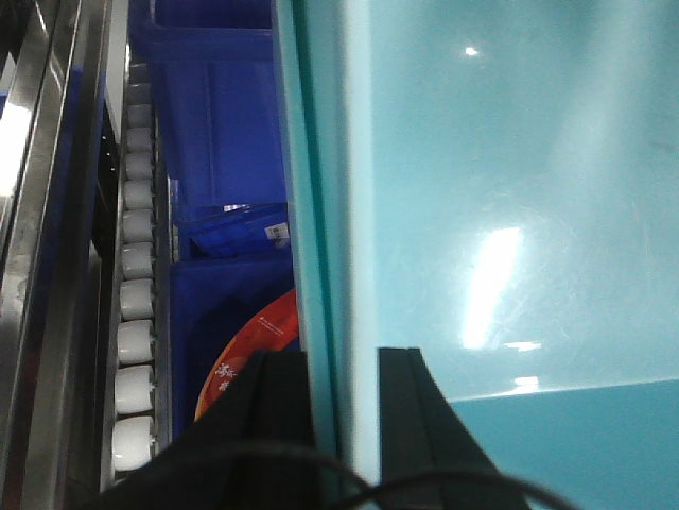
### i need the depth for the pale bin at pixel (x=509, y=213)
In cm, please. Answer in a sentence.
The pale bin at pixel (x=509, y=213) sits about 20.3 centimeters away.

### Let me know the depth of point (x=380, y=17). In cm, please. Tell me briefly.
Maybe 19.8 centimeters.

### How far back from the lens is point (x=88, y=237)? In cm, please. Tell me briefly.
Close to 44.2 centimeters.

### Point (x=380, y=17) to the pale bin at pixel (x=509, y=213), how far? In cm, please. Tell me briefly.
roughly 8.9 centimeters

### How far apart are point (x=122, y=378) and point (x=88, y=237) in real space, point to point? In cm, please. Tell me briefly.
Roughly 13.1 centimeters.

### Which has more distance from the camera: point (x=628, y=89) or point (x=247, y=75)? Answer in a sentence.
Point (x=247, y=75) is the more distant one.

